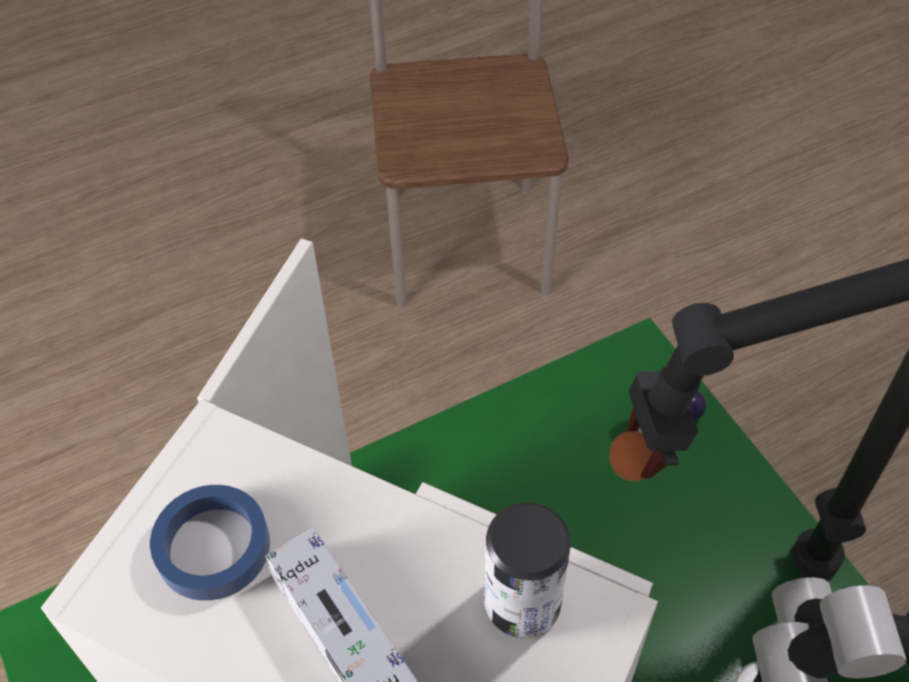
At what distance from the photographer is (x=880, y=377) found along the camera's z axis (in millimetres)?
2673

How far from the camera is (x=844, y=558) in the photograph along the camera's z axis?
1687 millimetres

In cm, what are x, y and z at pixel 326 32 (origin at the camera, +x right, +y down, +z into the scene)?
(-41.4, -99.5, 351.5)

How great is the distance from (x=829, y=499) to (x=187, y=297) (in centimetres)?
180.8

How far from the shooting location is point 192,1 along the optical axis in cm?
362.4

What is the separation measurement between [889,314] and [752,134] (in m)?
0.722

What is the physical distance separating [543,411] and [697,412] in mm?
261

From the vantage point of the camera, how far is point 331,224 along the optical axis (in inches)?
118.31

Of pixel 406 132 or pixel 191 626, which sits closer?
pixel 191 626

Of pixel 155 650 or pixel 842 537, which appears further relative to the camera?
pixel 842 537

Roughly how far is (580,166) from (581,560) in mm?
2294

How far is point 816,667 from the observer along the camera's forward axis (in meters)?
1.400

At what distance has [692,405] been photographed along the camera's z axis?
72.34 inches

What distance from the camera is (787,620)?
152.0cm

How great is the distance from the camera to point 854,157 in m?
3.137

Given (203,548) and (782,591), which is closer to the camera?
(203,548)

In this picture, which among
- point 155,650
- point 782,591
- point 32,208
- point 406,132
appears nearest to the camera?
point 155,650

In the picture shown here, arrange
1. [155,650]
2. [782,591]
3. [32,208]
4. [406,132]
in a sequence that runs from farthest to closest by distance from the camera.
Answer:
1. [32,208]
2. [406,132]
3. [782,591]
4. [155,650]

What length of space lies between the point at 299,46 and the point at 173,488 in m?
2.699

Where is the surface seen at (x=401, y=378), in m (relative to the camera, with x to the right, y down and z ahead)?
(-0.130, 0.092, 2.691)

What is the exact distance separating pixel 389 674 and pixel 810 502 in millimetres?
1826

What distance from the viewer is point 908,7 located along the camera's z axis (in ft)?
11.662

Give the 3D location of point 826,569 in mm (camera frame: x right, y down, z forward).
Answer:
(572, 352, 1674)
